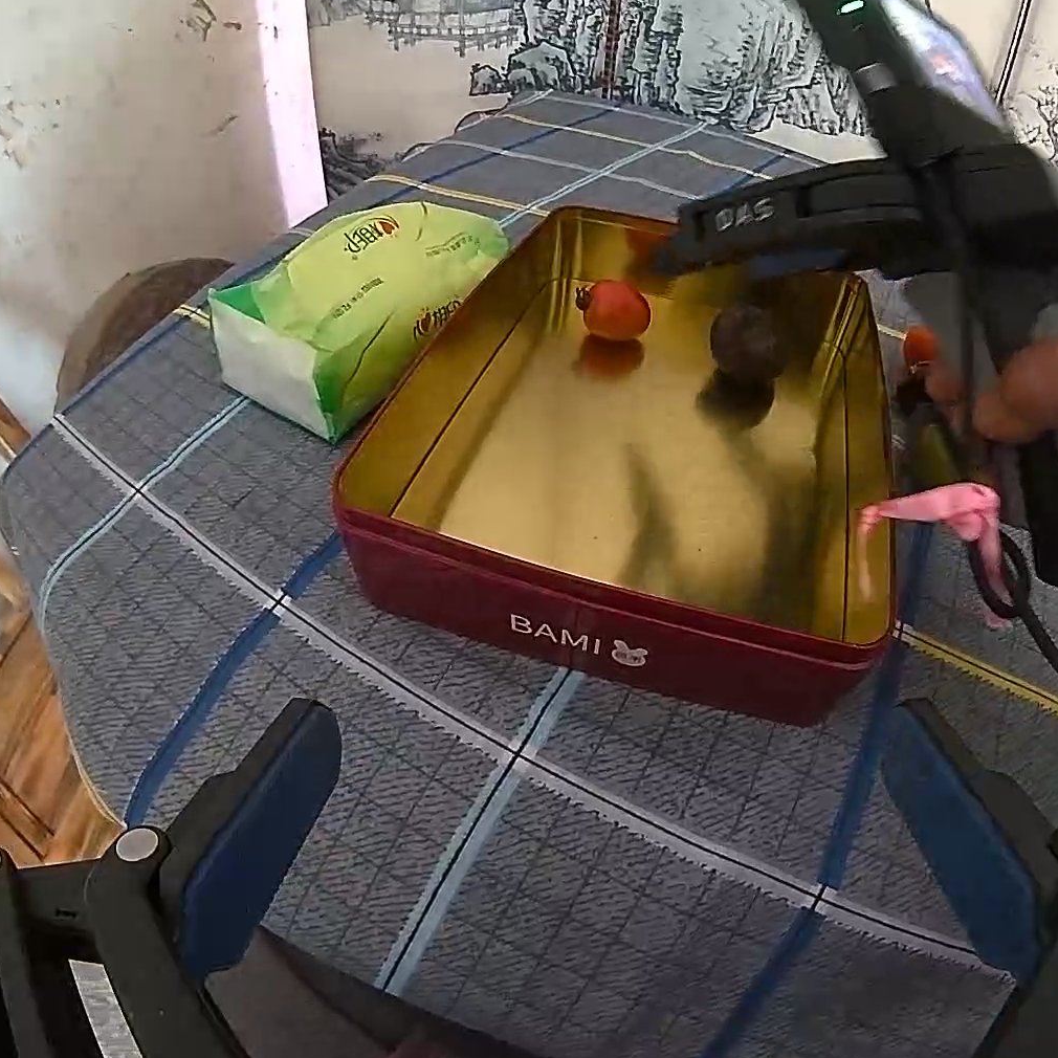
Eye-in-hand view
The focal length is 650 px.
**Question:** If you flipped this picture across its horizontal axis, on which side of the green packet seen at (314, 337) would the small red fruit seen at (617, 314) be: right or left?
**Answer:** right

**Question:** If someone who confuses left with right were asked to point at the object on the left here, which would they point at, the green packet seen at (314, 337) or the small red fruit seen at (617, 314)?
**Answer:** the small red fruit

